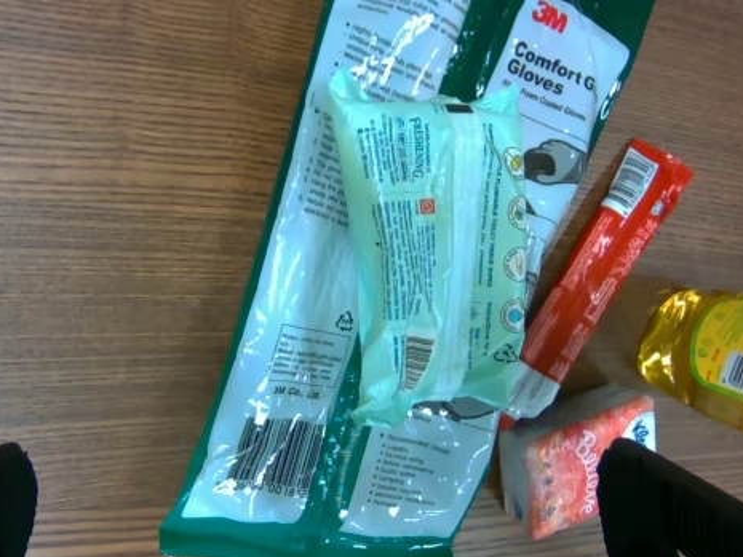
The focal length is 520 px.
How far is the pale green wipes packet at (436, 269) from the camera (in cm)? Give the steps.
Actual size ~ 11.0 cm
Edges: (425, 103), (446, 399)
Size in pixels = sqrt((446 - 425)**2 + (399 - 103)**2) = 297 px
Depth = focal length * actual size / size in pixels = 520 * 11.0 / 297 = 19.3 cm
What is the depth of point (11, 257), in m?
0.18
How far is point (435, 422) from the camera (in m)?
0.23
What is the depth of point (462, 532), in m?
0.26
